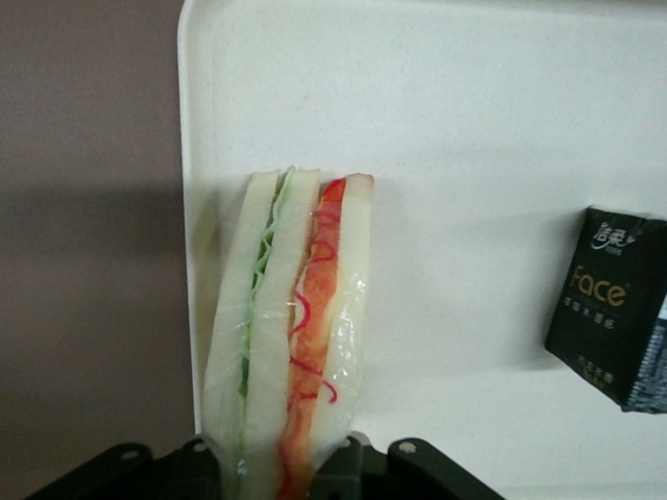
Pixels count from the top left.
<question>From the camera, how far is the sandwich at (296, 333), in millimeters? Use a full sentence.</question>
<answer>Measured from the camera, the sandwich at (296, 333) is 115 millimeters away.</answer>
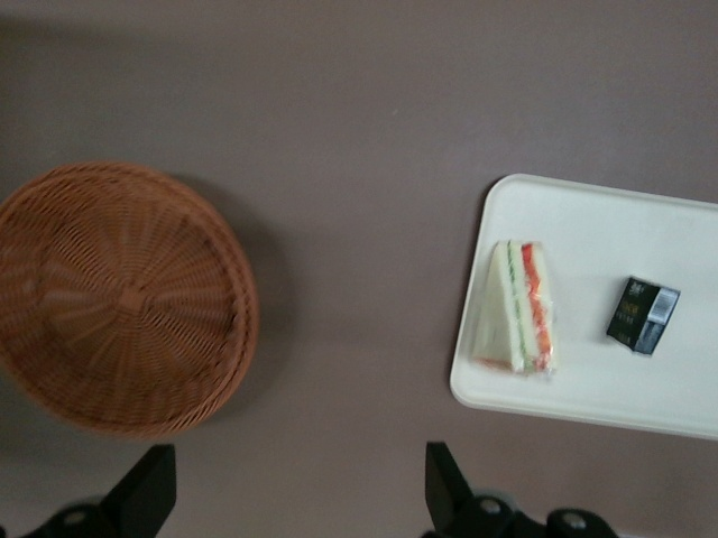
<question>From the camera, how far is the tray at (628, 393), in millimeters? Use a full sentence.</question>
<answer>Measured from the camera, the tray at (628, 393) is 508 millimeters away.</answer>
